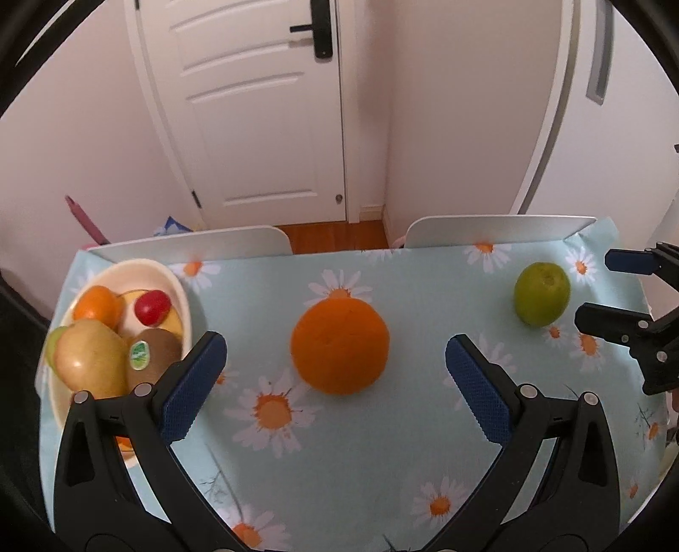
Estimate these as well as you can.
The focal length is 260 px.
> Judging by the image, how wide do you think the big orange near (340, 338) is, in inches? Answer in JSON.
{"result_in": 2.2}
> What's the depth of the green fruit near (543, 286) in this frame, in inches? Answer in JSON.
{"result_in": 6.0}
> Tell me how far into the scene the big orange near (340, 338) sits, measured from the camera. (Unit: inches) Answer in JSON.
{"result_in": 5.4}
> Depth estimate for the daisy-print cloth, please. (Unit: inches) Answer in JSON.
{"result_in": 4.9}
